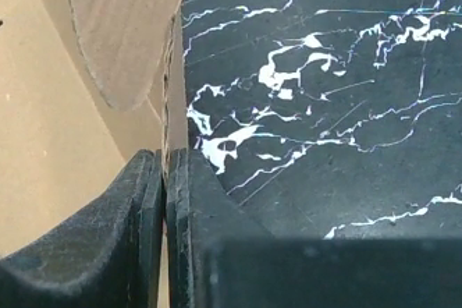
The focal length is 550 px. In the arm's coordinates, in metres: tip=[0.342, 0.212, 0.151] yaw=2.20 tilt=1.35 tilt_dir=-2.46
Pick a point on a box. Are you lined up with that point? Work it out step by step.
Box: pixel (48, 10)
Where the gripper would land if it went straight down: (236, 254)
Offset right in the image ≈ -0.106 m
Offset up in the image ≈ 0.148 m
Image right, in the arm's axes = (cos(yaw), sin(yaw)) = (cos(2.20), sin(2.20)) = (-0.589, 0.808)
Image up, in the arm's axes = (-sin(yaw), cos(yaw)) = (-0.808, -0.589)
Move = offset right × image right + offset up × image up = -0.106 × (-0.589, 0.808) + 0.148 × (-0.808, -0.589) = (-0.057, -0.173) m
Target = tip + move = (0.342, 0.212) + (-0.057, -0.173) = (0.285, 0.039) m
Distance to move = √((-0.057)² + (-0.173)²) = 0.182 m
Lined up (within 0.02 m)? 0.182 ≥ 0.02, so no
